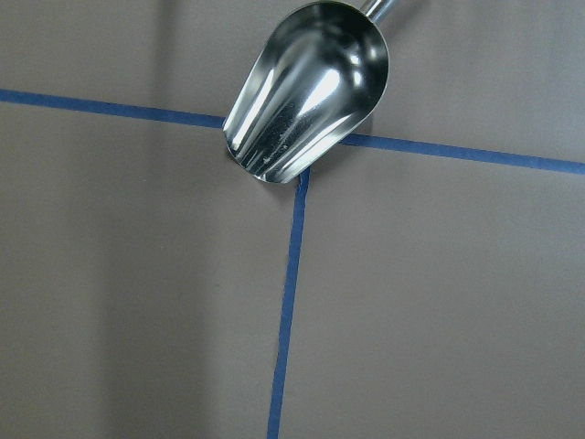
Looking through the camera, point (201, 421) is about 37.1 centimeters away.
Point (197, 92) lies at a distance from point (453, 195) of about 23.9 centimeters.
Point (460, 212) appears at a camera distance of 37.5 centimeters.
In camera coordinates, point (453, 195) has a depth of 37.4 centimeters.
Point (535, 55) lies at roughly 37.2 centimeters from the camera.
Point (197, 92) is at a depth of 35.8 centimeters.
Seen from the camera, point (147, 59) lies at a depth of 35.5 centimeters.
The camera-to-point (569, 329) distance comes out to 38.5 centimeters.
